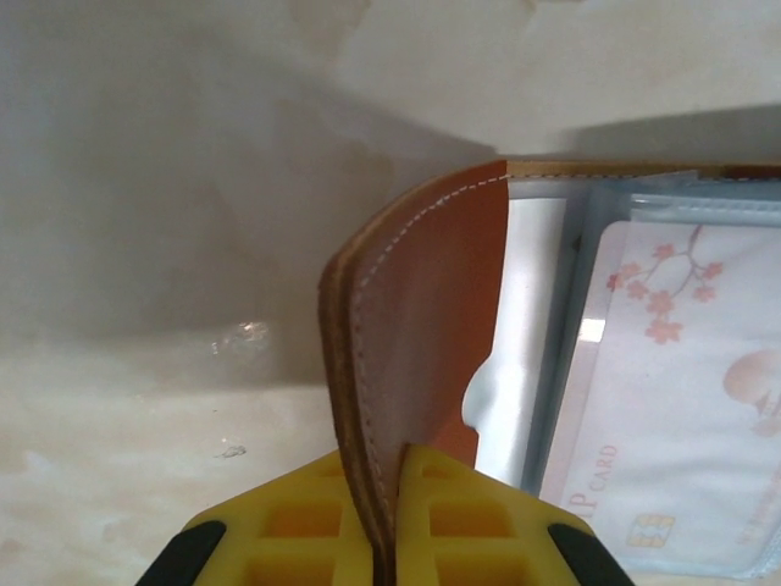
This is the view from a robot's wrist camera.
1. Tell me the sideways distance I'd have to cover to line up with the white credit card @ (683, 404). In inches, please.
2.4 in to the right, approximately.
2. Give the up/down error between the gripper's forward axis and the white credit card @ (683, 404), measured in the wrist camera view. In inches, please.
Go 0.4 in up.
3. Please estimate how far the white credit card @ (683, 404) lies ahead of the gripper tips along its pointing axis. In inches, please.
Still 0.4 in.
